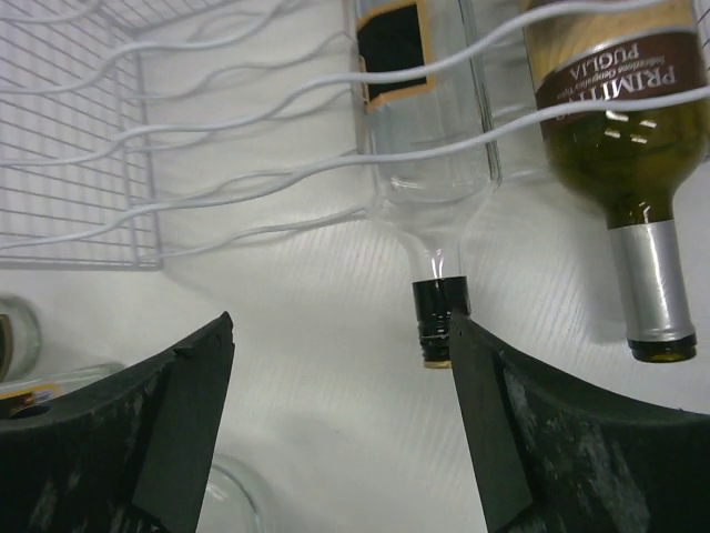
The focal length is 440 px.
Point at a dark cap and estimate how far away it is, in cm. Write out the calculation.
Position in the image: (437, 297)
Edge pixels: (439, 278), (450, 365)
Size in the image = √((450 - 439)² + (365 - 278)²) = 88 px
Actual size ≈ 4.4 cm
Depth = focal length · actual size / size in the image = 440 · 4.4 / 88 = 22.0 cm
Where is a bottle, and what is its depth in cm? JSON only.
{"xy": [627, 161], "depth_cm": 20.7}
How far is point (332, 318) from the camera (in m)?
0.302
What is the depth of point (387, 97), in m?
0.213
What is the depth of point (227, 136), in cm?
32.4
